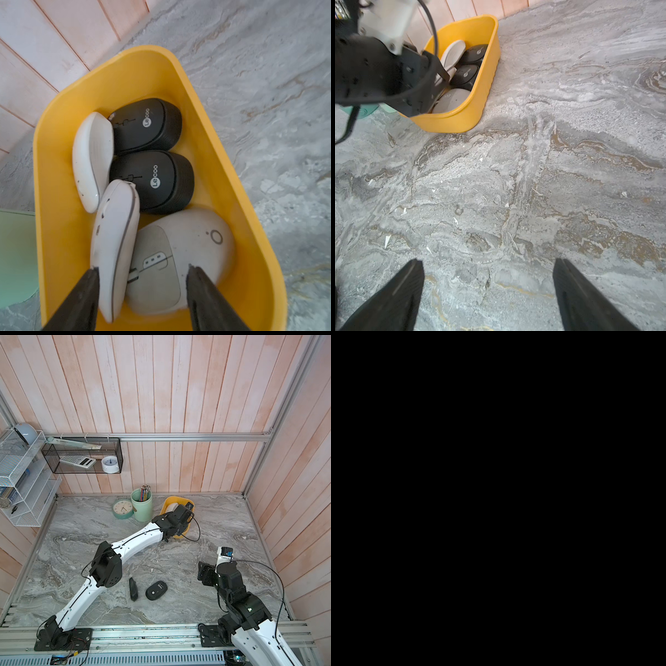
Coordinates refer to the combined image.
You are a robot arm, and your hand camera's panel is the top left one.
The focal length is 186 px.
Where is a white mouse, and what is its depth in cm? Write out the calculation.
Location: (115, 243)
Endpoints: (91, 247), (132, 254)
Apparent span = √((132 − 91)² + (254 − 247)²) = 42 px
Real span ≈ 3.1 cm
Depth = focal length × real span ÷ apparent span = 186 × 3.1 ÷ 42 = 13.7 cm
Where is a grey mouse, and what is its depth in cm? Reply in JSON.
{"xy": [193, 246], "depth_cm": 13.3}
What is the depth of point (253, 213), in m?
0.103
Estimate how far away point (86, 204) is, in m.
0.177
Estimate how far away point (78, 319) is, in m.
0.065
